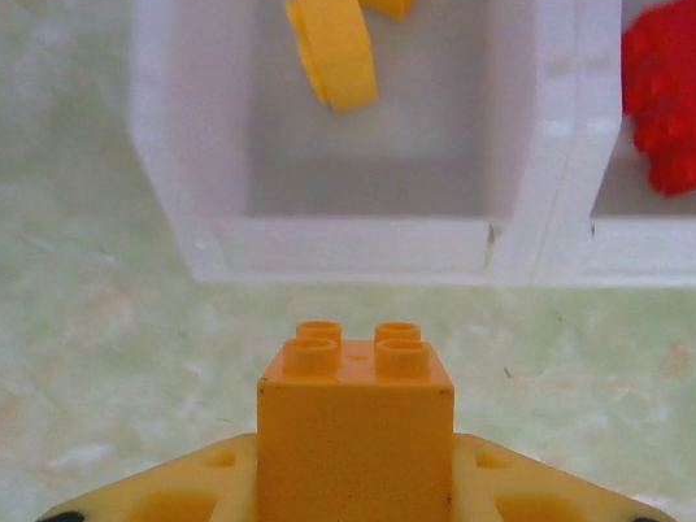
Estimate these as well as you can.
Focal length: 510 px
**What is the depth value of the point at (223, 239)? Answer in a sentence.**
The distance between the lens and the point at (223, 239) is 175 millimeters.

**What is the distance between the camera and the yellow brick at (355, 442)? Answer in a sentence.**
From the viewpoint of this photo, the yellow brick at (355, 442) is 78 millimeters away.

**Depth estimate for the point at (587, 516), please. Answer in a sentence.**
The camera sees the point at (587, 516) at a depth of 62 millimeters.

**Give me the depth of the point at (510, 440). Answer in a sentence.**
From where the picture was taken, the point at (510, 440) is about 202 millimeters away.

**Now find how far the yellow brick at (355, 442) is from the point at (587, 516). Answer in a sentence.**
The real-world distance between the point at (587, 516) and the yellow brick at (355, 442) is approximately 33 millimeters.

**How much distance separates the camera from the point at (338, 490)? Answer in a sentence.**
The point at (338, 490) lies at roughly 79 millimeters from the camera.

